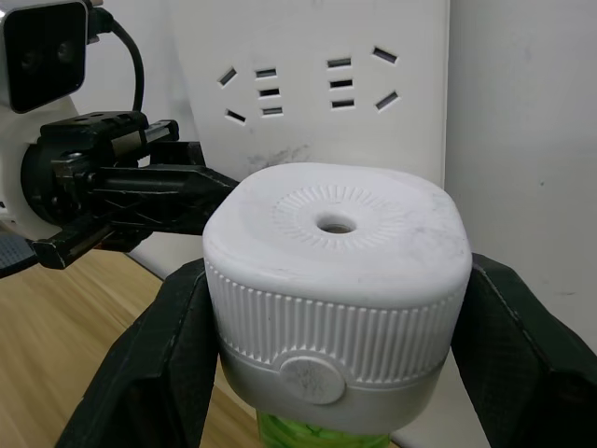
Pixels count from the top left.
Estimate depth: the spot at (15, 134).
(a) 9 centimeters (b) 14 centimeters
(b)

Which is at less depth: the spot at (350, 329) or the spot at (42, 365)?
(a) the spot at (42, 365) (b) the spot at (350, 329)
(b)

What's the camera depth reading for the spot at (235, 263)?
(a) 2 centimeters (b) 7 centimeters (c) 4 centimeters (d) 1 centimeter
(b)

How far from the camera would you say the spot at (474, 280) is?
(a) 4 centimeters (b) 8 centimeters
(b)

